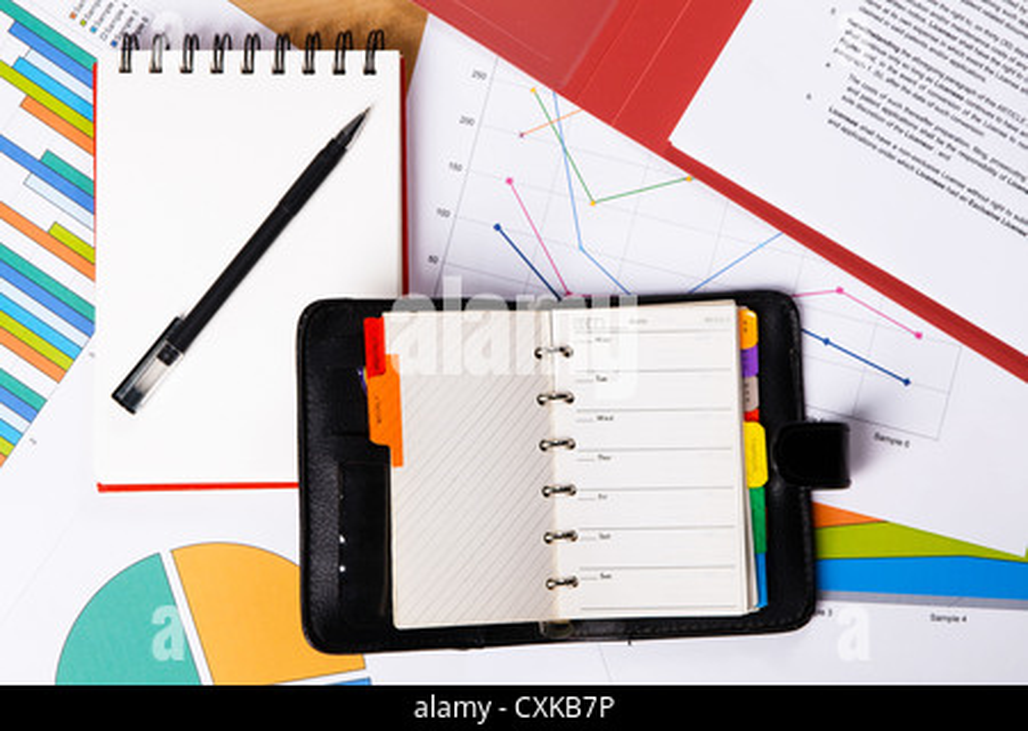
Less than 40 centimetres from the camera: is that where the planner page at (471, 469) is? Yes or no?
no
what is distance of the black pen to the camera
about 54.9 centimetres
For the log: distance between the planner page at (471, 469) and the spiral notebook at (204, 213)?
about 15.0 centimetres
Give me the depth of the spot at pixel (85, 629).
about 56.6 centimetres
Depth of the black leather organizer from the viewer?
about 52.9 centimetres
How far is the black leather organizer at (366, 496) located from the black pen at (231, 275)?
about 10.4 centimetres
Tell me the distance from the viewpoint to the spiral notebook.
about 55.2 centimetres
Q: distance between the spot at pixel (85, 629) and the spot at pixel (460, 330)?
about 20.3 centimetres
